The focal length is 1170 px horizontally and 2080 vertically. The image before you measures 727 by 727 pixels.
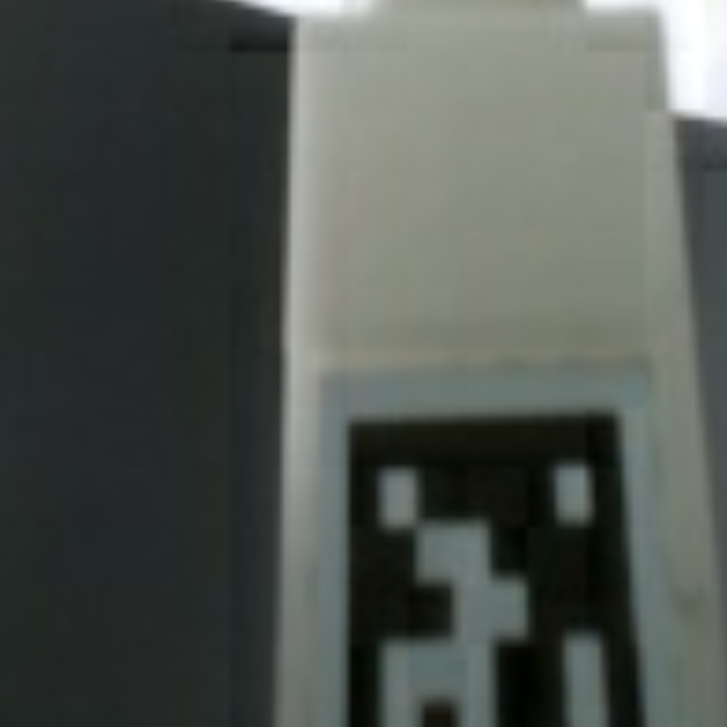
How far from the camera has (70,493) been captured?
0.276 metres

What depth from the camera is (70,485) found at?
10.83 inches

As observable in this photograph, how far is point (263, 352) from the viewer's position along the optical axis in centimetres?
25.1

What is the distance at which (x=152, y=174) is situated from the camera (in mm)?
226

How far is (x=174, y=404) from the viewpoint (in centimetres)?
26.0

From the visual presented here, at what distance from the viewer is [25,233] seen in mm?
234

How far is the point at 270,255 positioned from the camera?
0.236 metres
